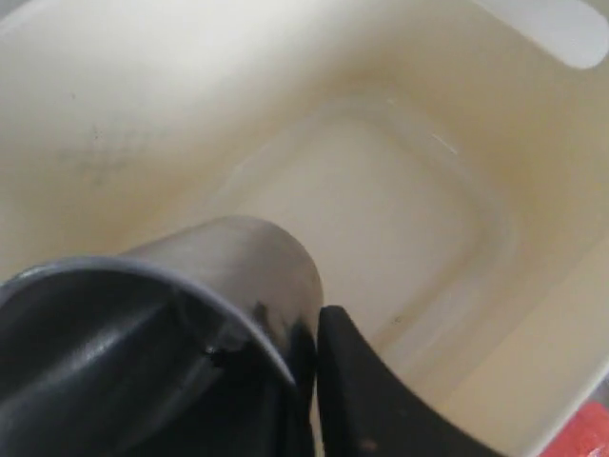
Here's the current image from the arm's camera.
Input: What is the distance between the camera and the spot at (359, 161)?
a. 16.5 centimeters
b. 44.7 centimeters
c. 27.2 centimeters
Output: c. 27.2 centimeters
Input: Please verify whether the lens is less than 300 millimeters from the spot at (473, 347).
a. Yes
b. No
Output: a. Yes
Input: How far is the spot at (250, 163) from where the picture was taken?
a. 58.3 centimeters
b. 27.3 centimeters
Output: b. 27.3 centimeters
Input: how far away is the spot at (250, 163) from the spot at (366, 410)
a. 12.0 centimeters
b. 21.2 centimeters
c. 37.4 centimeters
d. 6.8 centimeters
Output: b. 21.2 centimeters
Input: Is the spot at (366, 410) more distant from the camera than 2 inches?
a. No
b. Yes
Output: b. Yes
